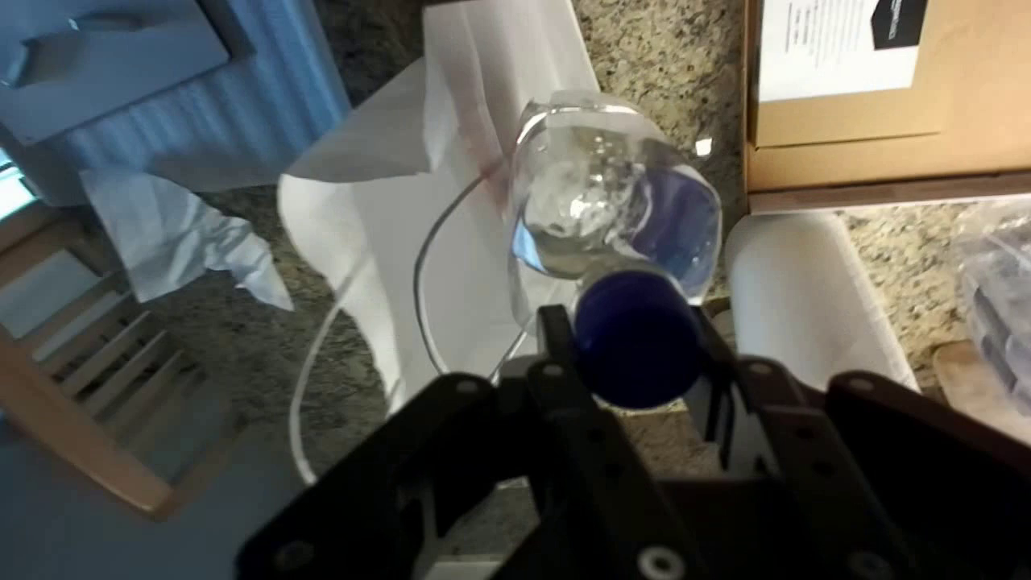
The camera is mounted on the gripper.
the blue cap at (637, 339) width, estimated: 2.9 cm
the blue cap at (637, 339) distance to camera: 13.9 cm
